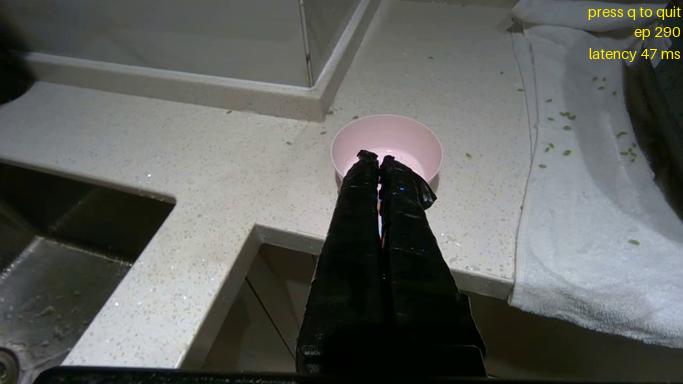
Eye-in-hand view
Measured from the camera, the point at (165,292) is 0.351 m away.
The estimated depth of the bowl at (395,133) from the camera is 0.434 m.
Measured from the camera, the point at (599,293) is 0.326 m away.
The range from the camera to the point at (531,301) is 0.337 m.
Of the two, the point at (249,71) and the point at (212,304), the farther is the point at (249,71).
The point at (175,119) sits 0.512 m from the camera.
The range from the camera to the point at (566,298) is 0.328 m.
